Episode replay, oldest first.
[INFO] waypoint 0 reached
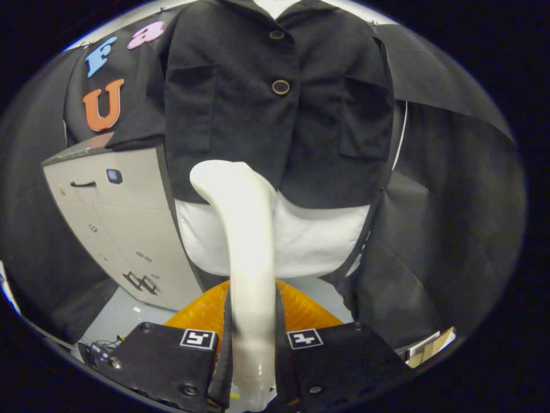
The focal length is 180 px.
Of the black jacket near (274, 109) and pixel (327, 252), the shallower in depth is the black jacket near (274, 109).
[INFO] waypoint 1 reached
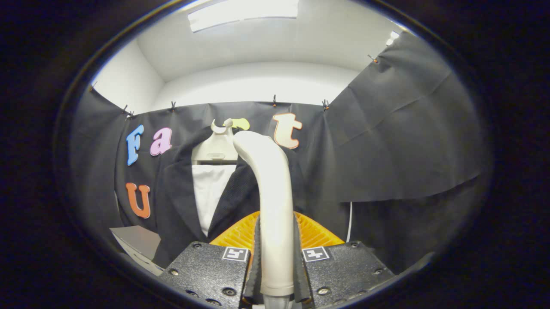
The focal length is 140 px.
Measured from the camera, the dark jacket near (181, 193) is 0.224 meters away.
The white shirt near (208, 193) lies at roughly 0.245 meters from the camera.
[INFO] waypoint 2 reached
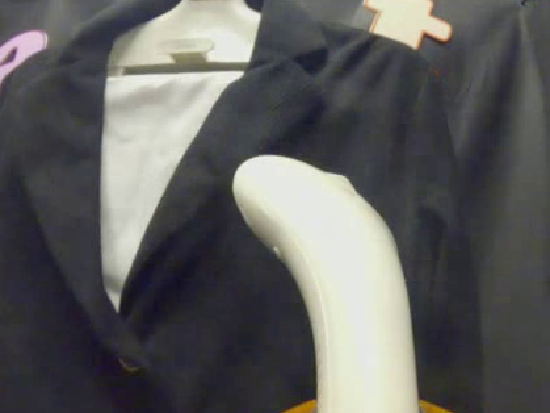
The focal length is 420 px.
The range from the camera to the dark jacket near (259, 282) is 0.243 meters.
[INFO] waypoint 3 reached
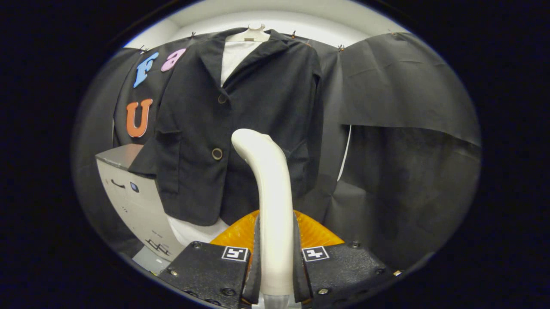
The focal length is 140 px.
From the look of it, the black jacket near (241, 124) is 0.260 meters from the camera.
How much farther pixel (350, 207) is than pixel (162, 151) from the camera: 0.468 meters.
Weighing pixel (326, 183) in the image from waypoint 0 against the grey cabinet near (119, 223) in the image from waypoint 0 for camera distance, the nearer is pixel (326, 183) in the image from waypoint 0.
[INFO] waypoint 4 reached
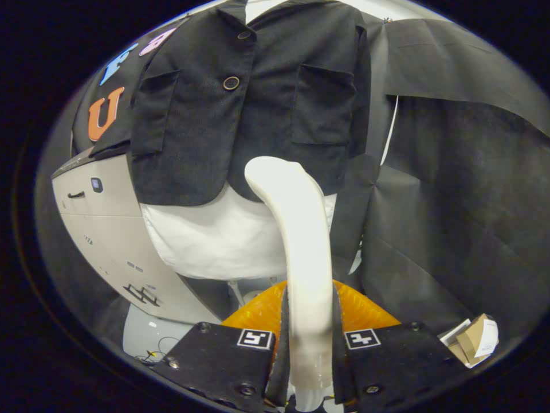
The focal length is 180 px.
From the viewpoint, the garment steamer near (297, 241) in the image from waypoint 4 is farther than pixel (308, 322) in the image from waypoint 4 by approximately 0.031 meters.
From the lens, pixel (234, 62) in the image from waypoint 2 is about 0.290 meters away.
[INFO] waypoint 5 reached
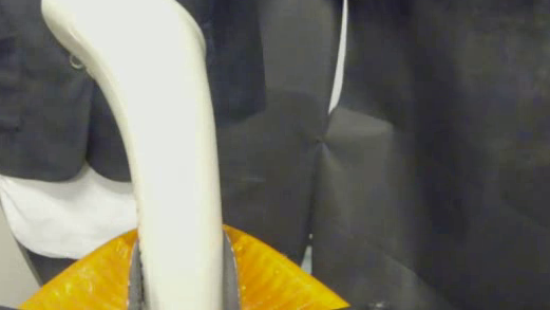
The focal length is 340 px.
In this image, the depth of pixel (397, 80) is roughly 0.778 meters.
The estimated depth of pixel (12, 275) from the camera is 0.559 meters.
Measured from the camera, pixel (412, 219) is 0.802 meters away.
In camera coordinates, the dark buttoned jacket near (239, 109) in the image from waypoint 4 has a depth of 0.218 meters.
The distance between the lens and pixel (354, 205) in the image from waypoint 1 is 0.666 meters.
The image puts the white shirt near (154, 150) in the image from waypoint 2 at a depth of 0.269 meters.
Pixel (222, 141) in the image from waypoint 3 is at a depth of 0.254 meters.
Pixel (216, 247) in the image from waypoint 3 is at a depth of 0.061 meters.
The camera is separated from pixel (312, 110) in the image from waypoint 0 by 0.220 meters.
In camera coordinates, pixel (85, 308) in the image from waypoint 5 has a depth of 0.079 meters.
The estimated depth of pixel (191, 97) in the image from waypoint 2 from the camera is 0.273 meters.
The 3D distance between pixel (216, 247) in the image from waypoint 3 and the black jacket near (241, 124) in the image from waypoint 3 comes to 0.245 meters.
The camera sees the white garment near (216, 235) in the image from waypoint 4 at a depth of 0.304 meters.
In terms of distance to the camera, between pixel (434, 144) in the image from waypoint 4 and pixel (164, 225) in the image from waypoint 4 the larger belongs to pixel (434, 144) in the image from waypoint 4.
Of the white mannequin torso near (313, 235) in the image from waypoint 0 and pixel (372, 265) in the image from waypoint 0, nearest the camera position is the white mannequin torso near (313, 235) in the image from waypoint 0.
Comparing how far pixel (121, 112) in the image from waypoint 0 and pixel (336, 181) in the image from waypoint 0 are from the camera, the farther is pixel (121, 112) in the image from waypoint 0.
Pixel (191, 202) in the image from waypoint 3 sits 0.250 meters from the camera.
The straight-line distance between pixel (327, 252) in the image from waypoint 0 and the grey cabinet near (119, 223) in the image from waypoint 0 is 0.493 meters.
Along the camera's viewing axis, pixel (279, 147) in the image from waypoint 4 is 0.253 meters out.
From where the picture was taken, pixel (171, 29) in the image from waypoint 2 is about 0.305 meters away.
